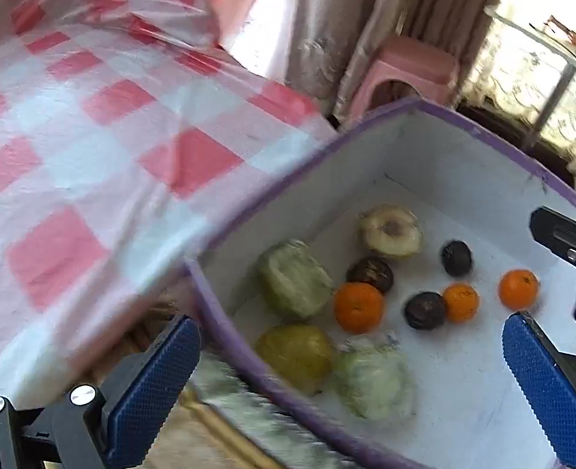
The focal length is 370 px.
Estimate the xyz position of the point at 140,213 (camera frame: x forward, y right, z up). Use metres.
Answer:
(0.213, -0.091, 0.011)

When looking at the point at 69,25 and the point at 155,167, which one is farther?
the point at 69,25

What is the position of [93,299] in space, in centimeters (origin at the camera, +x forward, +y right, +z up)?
(17.4, -10.5, -3.5)

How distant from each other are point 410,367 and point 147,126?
28.9cm

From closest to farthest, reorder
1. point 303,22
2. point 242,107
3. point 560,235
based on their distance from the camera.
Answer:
point 560,235 → point 242,107 → point 303,22

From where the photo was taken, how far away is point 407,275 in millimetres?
346

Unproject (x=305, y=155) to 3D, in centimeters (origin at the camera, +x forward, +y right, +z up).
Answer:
(26.1, 1.2, 5.7)

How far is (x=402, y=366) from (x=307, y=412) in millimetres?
121

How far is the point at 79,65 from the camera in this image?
0.316 m

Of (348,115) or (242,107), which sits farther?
(348,115)

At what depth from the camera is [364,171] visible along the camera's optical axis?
0.378 metres

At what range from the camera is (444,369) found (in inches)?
11.21

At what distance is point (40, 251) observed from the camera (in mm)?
185

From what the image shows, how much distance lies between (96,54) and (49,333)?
0.316 metres

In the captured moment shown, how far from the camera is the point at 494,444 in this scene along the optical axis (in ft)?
0.779

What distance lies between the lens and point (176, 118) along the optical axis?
0.275 metres

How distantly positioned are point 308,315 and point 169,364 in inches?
7.86

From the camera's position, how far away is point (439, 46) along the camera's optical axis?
1292 mm

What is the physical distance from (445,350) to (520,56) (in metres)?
1.691

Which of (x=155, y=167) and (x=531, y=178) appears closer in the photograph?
(x=155, y=167)

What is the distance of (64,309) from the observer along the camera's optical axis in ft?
0.547

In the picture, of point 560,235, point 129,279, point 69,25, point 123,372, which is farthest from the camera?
point 69,25

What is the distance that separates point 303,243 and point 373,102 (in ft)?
3.884
